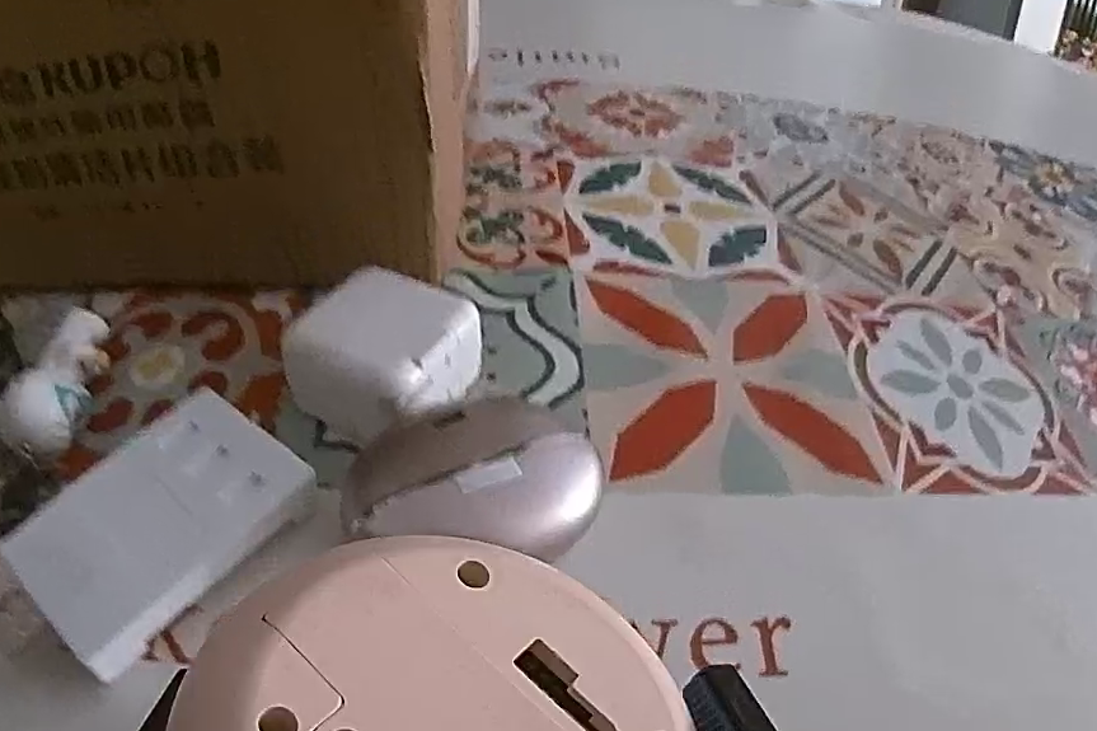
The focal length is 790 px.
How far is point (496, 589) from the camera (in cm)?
9.8
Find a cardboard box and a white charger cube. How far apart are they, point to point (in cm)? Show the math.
Cardboard box: pixel (204, 66), depth ≈ 19.2 cm
White charger cube: pixel (388, 348), depth ≈ 20.1 cm
Offset across the image ≈ 9.9 cm
Depth offset = 20.1 − 19.2 = 0.9 cm
Total distance = √(offset across the image² + depth offset²) = √(9.9² + 0.9²) = 9.9 cm
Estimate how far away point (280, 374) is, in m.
0.237
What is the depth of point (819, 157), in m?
0.335
